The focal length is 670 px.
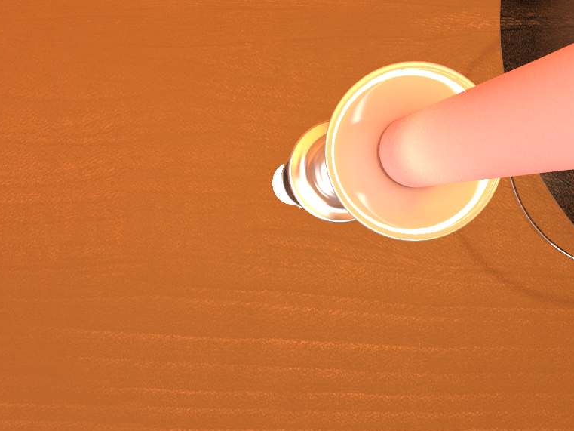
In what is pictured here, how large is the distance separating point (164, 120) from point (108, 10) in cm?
5

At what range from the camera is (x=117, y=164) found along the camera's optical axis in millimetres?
278

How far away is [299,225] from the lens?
0.93ft

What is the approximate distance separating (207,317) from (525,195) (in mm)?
144

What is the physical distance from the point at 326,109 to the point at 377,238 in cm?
6

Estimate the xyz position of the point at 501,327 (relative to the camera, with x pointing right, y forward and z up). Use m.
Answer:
(0.09, 0.29, -0.05)

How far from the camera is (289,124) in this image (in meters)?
0.28

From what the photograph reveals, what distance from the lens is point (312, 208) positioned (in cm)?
28

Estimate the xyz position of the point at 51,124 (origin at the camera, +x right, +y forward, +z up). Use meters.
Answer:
(-0.10, 0.28, 0.04)

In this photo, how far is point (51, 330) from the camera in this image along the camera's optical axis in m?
0.28

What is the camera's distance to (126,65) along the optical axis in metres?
0.28

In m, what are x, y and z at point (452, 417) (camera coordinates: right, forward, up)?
(0.07, 0.29, -0.09)

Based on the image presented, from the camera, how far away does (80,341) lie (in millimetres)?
280

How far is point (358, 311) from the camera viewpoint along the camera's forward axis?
0.94 feet

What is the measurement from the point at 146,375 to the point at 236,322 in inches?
1.7

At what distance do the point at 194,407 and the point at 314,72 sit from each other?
15 centimetres

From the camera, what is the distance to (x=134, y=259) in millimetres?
280

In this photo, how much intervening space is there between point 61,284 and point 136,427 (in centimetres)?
7
